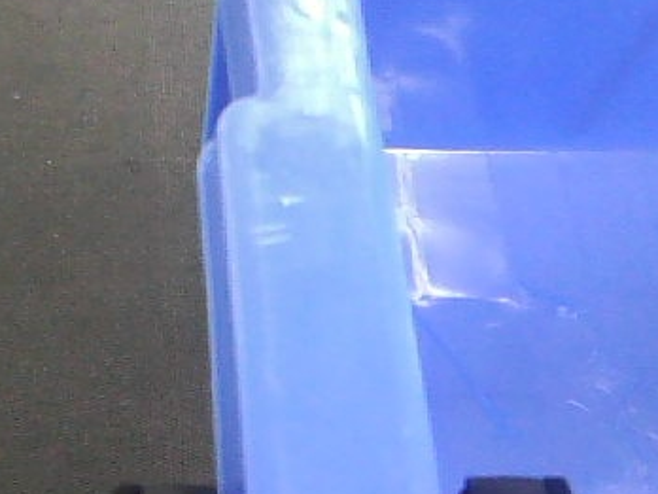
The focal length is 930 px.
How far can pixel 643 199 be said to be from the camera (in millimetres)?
334

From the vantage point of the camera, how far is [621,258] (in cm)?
32.4

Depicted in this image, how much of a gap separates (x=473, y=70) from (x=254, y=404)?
0.216 meters

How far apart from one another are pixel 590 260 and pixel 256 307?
24.5 cm

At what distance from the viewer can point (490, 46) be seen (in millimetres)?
278

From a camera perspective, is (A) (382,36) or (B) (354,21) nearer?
(B) (354,21)

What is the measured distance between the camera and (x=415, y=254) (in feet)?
1.024

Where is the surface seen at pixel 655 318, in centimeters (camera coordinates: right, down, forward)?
(11.0, 2.4, 31.7)

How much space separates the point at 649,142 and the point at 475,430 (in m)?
0.124

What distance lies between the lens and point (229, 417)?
0.096 meters

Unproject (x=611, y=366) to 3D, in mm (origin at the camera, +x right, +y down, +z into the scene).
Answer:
(93, 39, 308)

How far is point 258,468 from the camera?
90 millimetres

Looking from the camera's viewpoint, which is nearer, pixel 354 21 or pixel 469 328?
pixel 354 21

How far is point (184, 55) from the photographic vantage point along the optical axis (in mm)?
469

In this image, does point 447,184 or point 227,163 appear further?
point 447,184

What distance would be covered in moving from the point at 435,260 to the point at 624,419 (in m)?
0.079

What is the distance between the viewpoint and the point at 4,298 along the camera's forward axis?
1.282 ft

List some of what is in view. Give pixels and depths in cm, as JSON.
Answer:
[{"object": "conveyor", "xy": [8, 273], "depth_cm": 39.6}]
